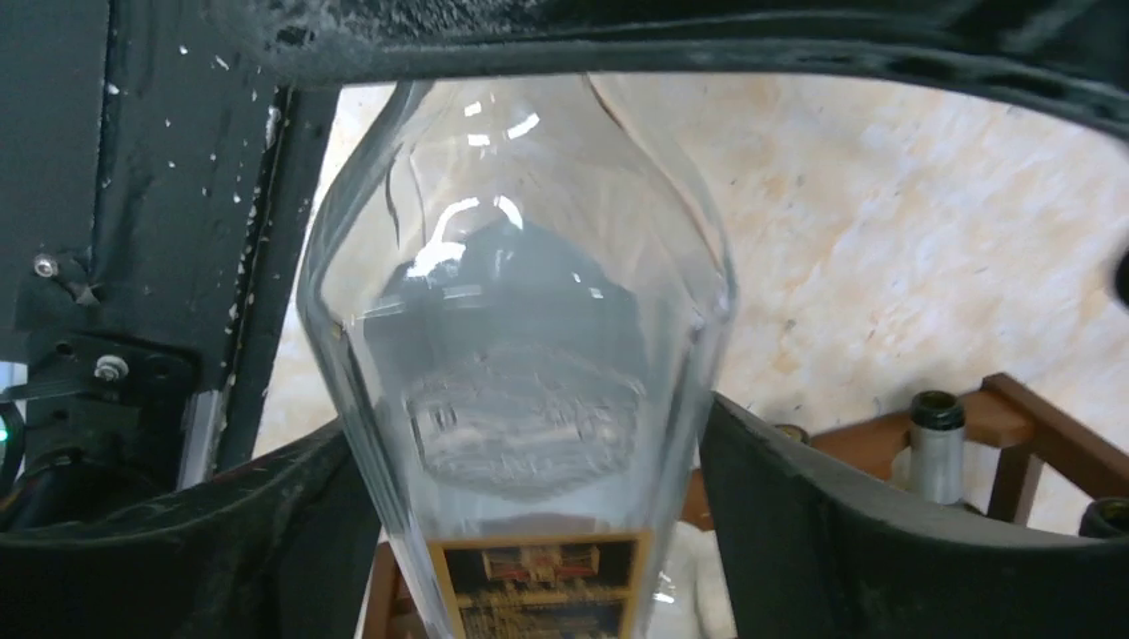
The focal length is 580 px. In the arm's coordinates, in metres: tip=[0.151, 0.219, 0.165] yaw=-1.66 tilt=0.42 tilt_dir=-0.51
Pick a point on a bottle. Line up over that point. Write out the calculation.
Bottle: at (935, 406)
Where the gripper would land: (499, 220)
Offset right in the image ≈ 0.250 m
Offset up in the image ≈ -0.113 m
Image right, in the arm's axes = (cos(yaw), sin(yaw)) = (cos(-1.66), sin(-1.66)) = (-0.089, -0.996)
Image up, in the arm's axes = (-sin(yaw), cos(yaw)) = (0.996, -0.089)
Move = offset right * image right + offset up * image up = 0.250 * (-0.089, -0.996) + (-0.113) * (0.996, -0.089) = (-0.135, -0.239) m
Goal = tip + move = (0.151, 0.219) + (-0.135, -0.239) = (0.016, -0.020) m
Distance to move = sqrt((-0.135)^2 + (-0.239)^2) = 0.274 m
Lined up already (within 0.02 m)? 0.274 >= 0.02, so no
